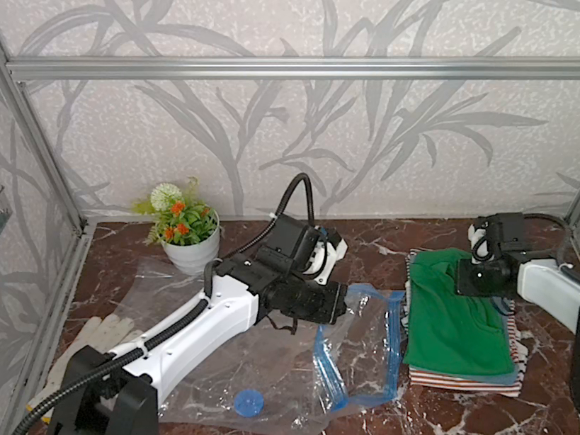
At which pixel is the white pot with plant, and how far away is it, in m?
(188, 231), 1.012 m
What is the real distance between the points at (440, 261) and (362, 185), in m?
0.26
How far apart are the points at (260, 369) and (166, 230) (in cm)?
33.4
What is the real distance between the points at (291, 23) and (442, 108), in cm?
35.2
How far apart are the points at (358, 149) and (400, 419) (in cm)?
56.8
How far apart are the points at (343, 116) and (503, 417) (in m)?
0.66
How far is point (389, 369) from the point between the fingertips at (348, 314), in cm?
16.8
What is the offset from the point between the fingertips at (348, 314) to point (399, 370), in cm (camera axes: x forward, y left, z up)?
8.3, -10.0, -10.9
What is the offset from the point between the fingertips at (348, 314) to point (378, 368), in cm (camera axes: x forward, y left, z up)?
12.2, -6.8, -11.4
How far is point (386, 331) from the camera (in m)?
0.97
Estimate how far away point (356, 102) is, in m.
1.04
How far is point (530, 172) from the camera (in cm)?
118.2
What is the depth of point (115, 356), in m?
0.50
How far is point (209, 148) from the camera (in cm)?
112.5
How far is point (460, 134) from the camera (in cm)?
110.6
